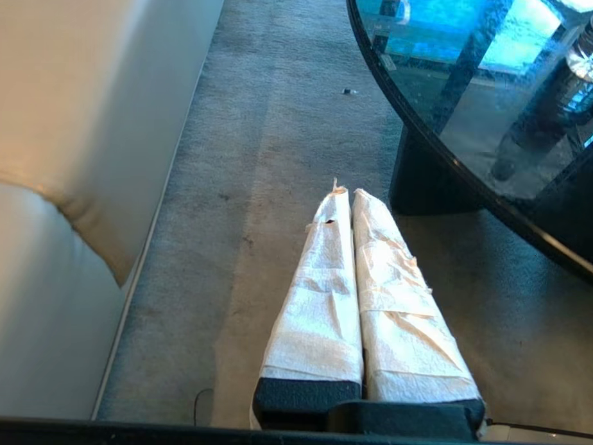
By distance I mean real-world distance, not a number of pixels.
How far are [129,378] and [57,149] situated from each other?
43.9 cm

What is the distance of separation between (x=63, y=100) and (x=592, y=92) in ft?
1.85

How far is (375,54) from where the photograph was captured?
1.527 ft

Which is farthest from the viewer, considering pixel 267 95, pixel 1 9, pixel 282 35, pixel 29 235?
pixel 282 35

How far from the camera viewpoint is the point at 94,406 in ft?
1.65

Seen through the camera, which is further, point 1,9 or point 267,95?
point 267,95

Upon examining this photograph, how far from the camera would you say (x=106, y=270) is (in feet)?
1.61

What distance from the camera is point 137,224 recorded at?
21.36 inches

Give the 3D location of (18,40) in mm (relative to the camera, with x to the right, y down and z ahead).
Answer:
(-281, -184, 429)

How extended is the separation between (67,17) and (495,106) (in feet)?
1.53

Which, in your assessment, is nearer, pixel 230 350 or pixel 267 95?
pixel 230 350

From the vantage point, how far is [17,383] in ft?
1.09

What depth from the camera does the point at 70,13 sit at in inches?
17.92

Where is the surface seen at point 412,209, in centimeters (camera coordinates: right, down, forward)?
(23.7, -2.7, 84.9)

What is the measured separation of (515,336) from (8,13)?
89.4cm

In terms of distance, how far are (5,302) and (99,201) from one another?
0.466 ft

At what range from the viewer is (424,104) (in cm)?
42.9

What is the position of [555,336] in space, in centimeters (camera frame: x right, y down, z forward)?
(49.4, 21.7, 77.2)

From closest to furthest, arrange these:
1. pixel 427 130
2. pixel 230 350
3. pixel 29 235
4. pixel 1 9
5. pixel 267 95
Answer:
pixel 29 235, pixel 427 130, pixel 1 9, pixel 230 350, pixel 267 95

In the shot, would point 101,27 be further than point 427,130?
Yes

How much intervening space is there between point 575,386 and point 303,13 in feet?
3.70

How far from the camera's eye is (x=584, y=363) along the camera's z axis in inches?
29.52

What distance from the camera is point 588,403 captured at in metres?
0.71
